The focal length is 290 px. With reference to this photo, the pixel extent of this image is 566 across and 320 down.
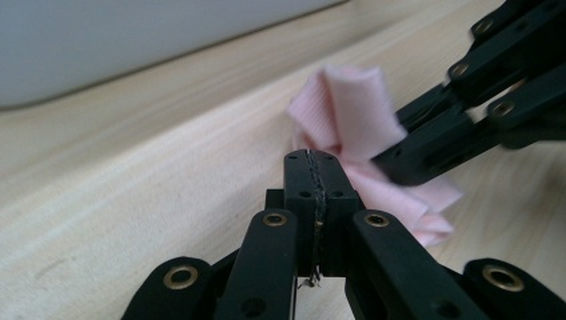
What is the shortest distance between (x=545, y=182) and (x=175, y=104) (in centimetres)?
22.9

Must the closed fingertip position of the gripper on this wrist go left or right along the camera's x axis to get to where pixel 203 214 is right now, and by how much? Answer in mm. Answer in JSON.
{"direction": "left", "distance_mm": 44}

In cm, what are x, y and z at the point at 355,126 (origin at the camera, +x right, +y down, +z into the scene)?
(3.1, -1.4, 12.1)

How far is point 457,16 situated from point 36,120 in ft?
1.19

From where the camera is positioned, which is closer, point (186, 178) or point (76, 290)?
point (76, 290)

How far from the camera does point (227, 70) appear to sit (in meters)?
0.17

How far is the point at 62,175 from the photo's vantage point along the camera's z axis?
4.69 inches

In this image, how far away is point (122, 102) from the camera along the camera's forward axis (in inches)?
5.74

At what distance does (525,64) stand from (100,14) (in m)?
0.17

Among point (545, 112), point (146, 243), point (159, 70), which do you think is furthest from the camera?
point (159, 70)

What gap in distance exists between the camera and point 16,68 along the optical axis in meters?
0.12

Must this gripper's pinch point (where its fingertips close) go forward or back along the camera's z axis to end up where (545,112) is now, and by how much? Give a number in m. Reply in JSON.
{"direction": "back", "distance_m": 0.023}

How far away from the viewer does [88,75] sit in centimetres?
13.8

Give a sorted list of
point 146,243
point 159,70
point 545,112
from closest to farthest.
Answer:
point 545,112 → point 146,243 → point 159,70

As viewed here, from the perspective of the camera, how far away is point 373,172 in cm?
11.7

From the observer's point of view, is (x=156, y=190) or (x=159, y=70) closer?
(x=156, y=190)

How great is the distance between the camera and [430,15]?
285 millimetres

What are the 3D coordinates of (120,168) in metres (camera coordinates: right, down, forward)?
(-0.071, 0.004, 0.126)

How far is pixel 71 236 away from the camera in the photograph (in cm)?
10.7

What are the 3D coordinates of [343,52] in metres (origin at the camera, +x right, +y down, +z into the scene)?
(0.046, -0.079, 0.213)

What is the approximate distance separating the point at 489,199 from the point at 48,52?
9.04 inches

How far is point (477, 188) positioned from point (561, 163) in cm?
8.5

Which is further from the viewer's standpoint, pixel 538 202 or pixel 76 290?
pixel 538 202

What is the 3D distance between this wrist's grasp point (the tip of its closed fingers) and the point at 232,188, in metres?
0.04

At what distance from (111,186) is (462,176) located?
184 mm

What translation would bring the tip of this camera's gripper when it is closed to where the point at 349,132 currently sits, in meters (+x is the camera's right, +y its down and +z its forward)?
(0.016, -0.017, 0.003)

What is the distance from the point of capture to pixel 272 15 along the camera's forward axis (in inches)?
7.74
